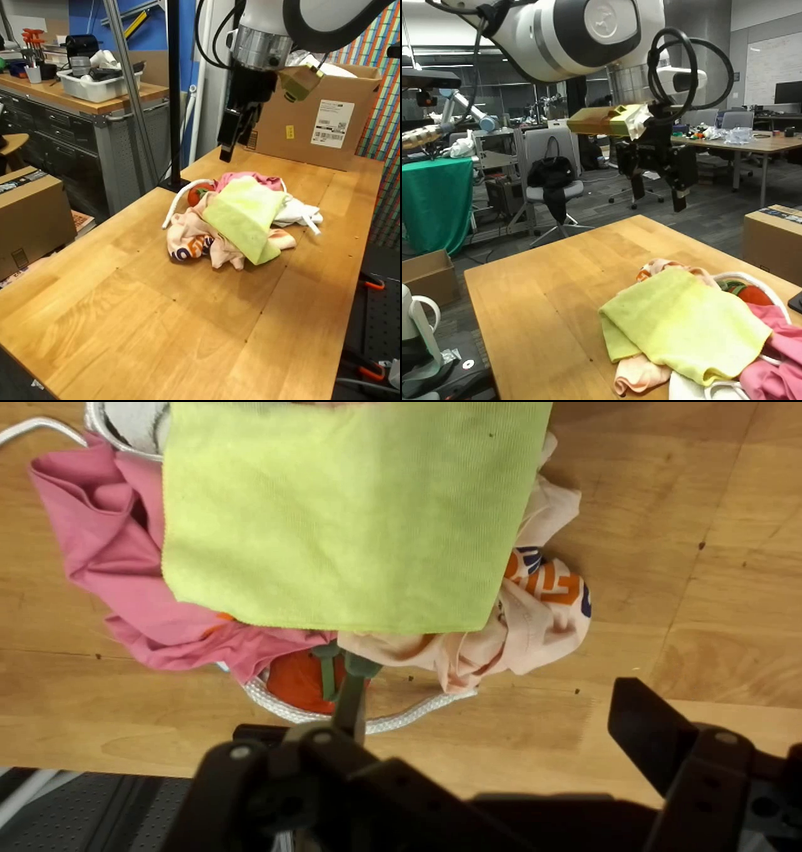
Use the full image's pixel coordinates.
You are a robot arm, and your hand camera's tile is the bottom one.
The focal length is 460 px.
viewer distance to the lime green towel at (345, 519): 30.2 centimetres
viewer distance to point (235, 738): 47.6 centimetres
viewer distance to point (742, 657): 42.8 centimetres
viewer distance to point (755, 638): 41.8 centimetres
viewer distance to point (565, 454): 34.5 centimetres
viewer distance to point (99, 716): 47.5 centimetres
